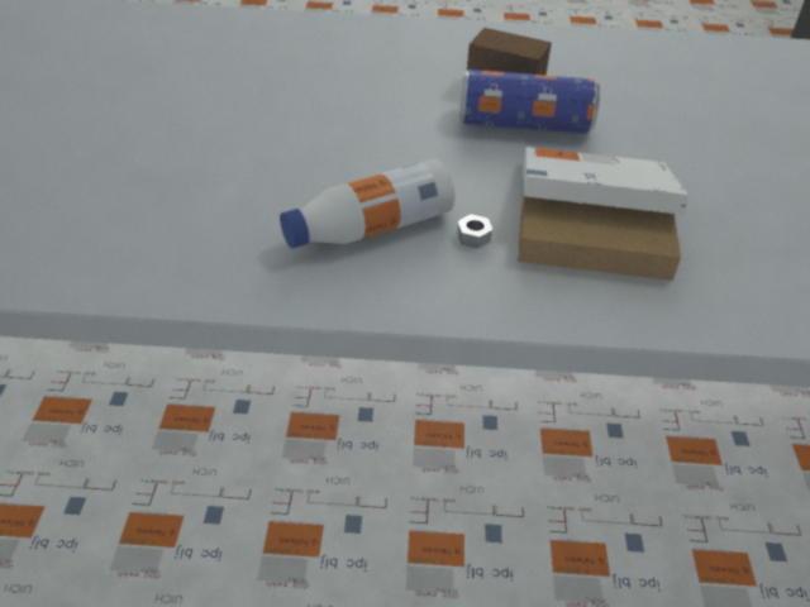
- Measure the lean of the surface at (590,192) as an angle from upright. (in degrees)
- 20 degrees
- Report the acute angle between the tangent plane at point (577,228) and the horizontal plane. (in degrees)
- 0 degrees
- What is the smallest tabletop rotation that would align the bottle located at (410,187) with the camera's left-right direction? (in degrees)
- 29 degrees
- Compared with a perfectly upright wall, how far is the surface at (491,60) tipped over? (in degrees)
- 0 degrees
